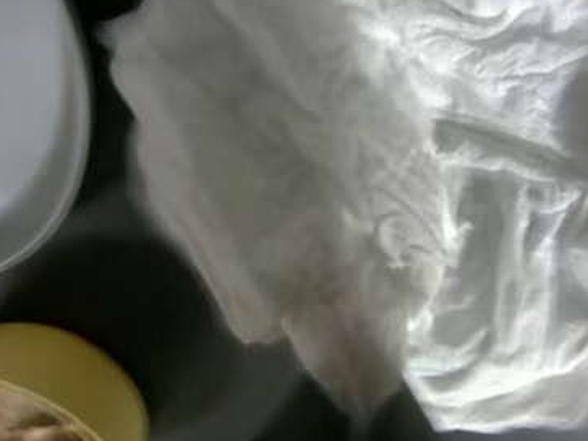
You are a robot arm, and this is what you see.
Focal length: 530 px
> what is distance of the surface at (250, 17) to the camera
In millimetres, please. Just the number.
174
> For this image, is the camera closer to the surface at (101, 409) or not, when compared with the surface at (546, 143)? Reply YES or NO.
NO
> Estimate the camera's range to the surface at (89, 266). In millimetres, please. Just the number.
243
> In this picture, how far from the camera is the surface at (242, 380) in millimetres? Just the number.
258
